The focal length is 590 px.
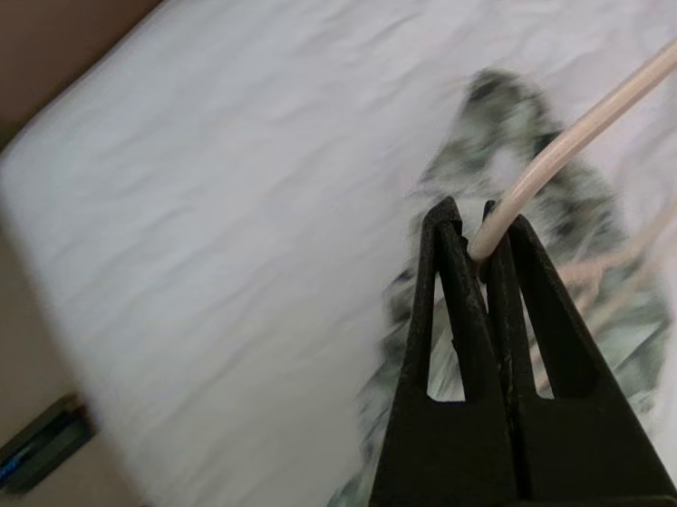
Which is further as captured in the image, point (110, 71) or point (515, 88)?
point (110, 71)

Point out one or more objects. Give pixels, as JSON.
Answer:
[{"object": "wire", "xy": [604, 119]}]

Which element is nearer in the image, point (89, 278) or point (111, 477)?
point (89, 278)

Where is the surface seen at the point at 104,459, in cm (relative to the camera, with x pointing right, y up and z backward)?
(-49.8, -44.7, -136.7)

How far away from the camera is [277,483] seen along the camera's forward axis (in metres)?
0.581

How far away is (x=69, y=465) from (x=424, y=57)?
3.992ft

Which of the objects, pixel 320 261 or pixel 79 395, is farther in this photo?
pixel 79 395

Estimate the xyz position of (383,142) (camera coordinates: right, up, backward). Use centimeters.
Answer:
(5.1, 12.1, -63.6)

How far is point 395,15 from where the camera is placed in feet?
2.207

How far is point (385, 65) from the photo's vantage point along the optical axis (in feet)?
2.165

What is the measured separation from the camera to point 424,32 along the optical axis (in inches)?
25.72

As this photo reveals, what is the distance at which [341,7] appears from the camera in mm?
702

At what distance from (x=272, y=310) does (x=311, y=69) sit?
286 millimetres

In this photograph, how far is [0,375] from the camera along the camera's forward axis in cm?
153.4

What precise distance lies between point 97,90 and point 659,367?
739 mm

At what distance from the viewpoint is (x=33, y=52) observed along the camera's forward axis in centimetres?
165.9

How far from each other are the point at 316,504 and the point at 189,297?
26.2cm

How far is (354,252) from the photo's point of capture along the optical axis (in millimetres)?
615
